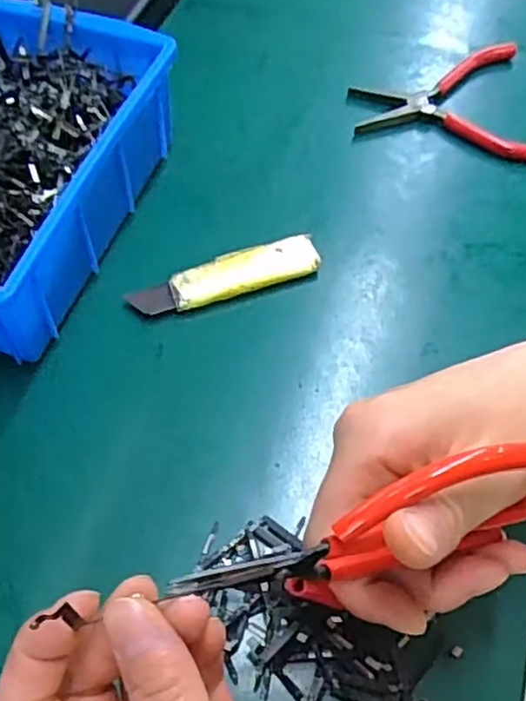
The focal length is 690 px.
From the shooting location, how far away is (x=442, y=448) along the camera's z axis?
0.740 feet

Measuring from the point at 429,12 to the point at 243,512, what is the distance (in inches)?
16.03

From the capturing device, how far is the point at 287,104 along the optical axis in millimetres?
478

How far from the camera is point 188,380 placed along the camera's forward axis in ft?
1.173

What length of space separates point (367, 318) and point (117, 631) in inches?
9.43

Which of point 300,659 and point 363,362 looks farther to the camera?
point 363,362

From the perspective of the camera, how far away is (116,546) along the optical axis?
304 millimetres

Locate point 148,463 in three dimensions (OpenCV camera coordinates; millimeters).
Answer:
(-56, 55, 328)

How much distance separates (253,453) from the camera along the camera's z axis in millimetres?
334

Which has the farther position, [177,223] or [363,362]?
[177,223]

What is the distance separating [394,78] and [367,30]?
2.31 inches

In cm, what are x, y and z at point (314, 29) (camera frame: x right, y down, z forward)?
(3.4, -22.3, 52.3)

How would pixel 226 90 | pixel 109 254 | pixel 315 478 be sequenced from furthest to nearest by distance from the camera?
1. pixel 226 90
2. pixel 109 254
3. pixel 315 478

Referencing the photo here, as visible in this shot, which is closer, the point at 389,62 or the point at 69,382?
the point at 69,382

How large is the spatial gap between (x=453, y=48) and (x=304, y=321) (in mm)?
256

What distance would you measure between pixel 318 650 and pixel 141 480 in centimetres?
11.2

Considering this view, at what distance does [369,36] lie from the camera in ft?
1.736

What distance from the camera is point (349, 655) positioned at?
275 millimetres

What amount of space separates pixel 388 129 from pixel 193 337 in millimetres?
197

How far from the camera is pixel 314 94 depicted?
1.590 ft

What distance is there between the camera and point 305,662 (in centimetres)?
27.3

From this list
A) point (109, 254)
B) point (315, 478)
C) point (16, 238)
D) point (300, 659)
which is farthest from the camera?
point (109, 254)

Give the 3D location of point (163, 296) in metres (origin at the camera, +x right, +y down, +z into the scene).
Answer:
(-0.055, -0.028, 0.381)
